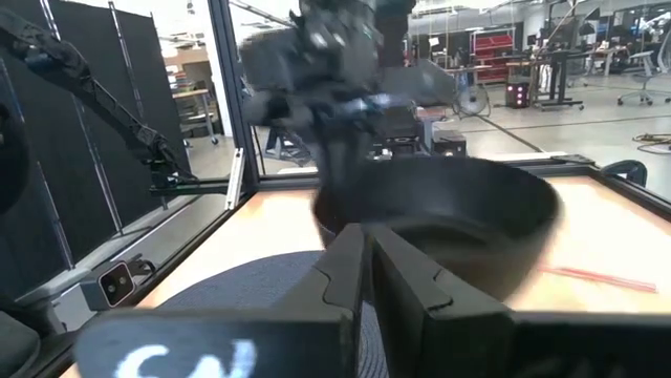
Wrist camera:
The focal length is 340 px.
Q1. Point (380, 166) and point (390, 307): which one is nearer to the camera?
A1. Point (390, 307)

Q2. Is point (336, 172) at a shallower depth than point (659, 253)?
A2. Yes

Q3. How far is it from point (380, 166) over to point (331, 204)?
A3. Roughly 5 cm

